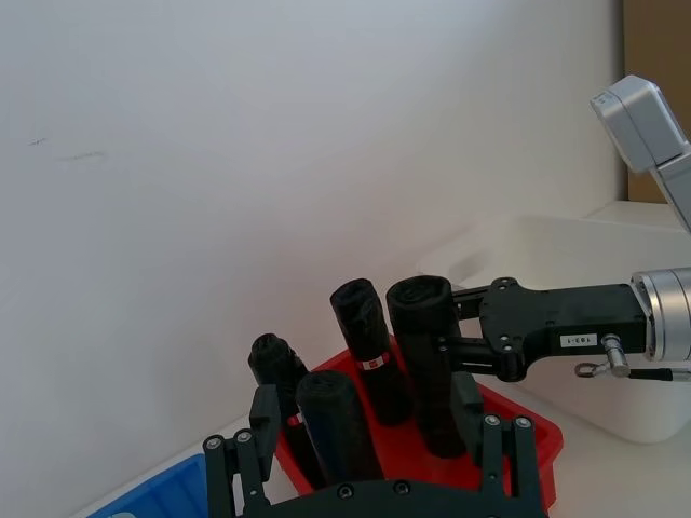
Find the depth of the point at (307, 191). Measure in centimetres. Roughly 52.7 cm.
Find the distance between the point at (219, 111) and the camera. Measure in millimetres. Depth: 467 mm.
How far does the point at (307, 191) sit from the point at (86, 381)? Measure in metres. About 0.317 m, straight-line.
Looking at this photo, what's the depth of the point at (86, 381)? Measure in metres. 0.437 m from the camera.
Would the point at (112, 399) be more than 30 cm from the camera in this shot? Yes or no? yes
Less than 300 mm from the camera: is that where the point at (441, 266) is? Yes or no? no
